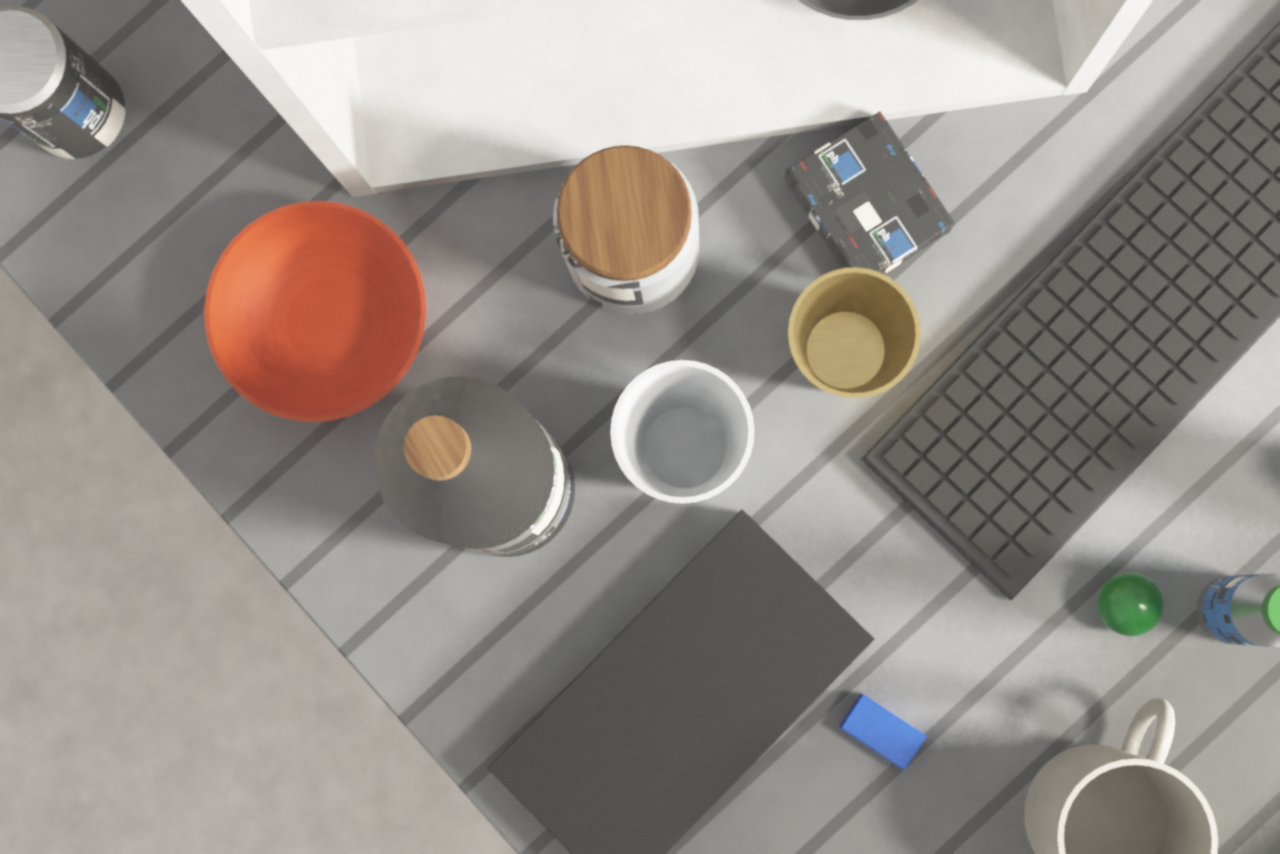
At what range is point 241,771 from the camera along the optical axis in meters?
2.058

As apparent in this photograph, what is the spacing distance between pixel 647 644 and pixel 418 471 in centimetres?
30.6

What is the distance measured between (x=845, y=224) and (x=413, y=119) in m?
0.289

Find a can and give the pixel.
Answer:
(55, 87)

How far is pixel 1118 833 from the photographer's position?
3.764 ft

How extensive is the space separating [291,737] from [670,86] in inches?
43.90

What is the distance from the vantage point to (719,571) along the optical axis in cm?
114.2

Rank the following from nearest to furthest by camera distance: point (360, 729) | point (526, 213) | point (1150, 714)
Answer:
point (1150, 714) → point (526, 213) → point (360, 729)

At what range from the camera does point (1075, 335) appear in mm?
1166

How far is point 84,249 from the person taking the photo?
1214mm

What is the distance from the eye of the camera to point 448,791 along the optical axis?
6.715ft

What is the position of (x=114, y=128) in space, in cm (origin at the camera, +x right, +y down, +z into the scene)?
(-34.6, -19.6, 120.7)

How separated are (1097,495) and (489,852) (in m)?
1.080

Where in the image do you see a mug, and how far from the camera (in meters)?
(1119, 798), 1.149 meters

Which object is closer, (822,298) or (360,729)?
(822,298)

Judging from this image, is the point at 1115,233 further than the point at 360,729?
No

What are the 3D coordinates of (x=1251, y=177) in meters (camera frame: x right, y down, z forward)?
(0.390, -0.159, 1.172)

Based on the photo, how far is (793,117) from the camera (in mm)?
1188

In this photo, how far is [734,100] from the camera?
1191mm
